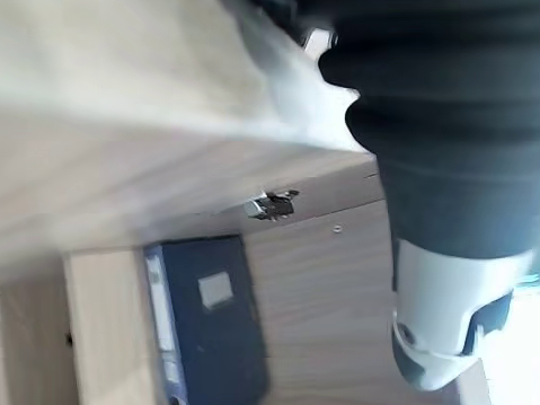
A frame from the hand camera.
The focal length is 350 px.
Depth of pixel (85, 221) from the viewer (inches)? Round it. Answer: About 4 inches from the camera.
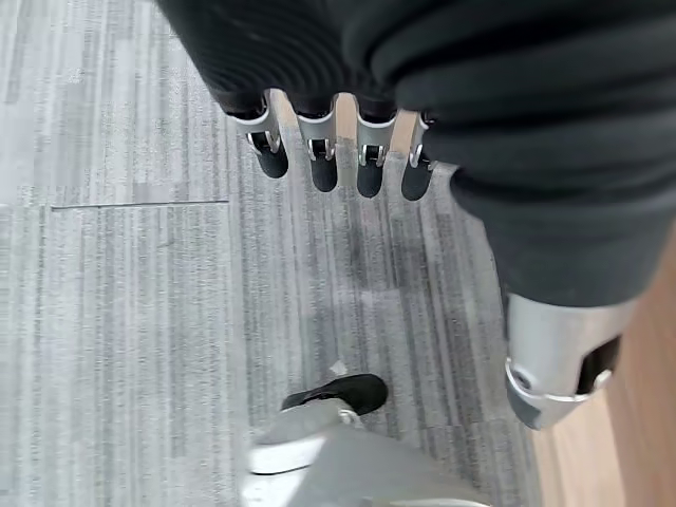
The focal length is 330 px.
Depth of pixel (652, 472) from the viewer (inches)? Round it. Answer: About 15 inches from the camera.
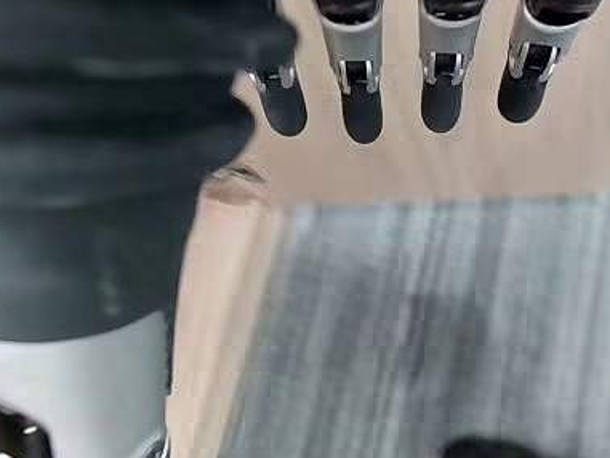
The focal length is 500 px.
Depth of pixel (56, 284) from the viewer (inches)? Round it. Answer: About 2 inches from the camera.
